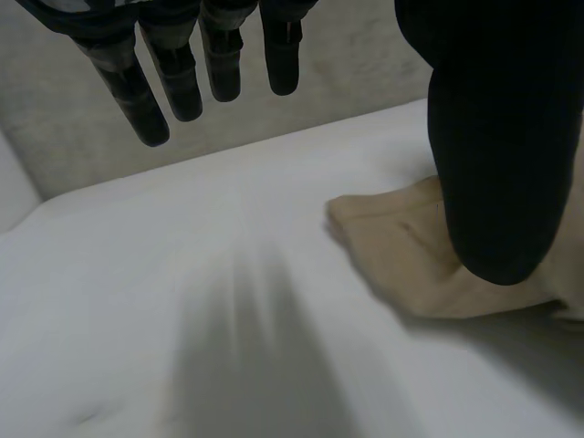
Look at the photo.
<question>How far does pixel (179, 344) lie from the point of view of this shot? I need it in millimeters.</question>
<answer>It's about 247 mm away.</answer>
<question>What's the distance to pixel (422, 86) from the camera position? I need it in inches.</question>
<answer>Roughly 29.9 in.</answer>
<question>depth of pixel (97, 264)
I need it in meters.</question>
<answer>That's 0.385 m.</answer>
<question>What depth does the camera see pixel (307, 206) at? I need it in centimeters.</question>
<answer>Pixel (307, 206) sits about 39.8 cm away.</answer>
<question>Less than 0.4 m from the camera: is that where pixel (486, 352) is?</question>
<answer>Yep</answer>
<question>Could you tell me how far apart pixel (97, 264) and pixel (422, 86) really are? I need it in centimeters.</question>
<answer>It comes to 70.1 cm.</answer>
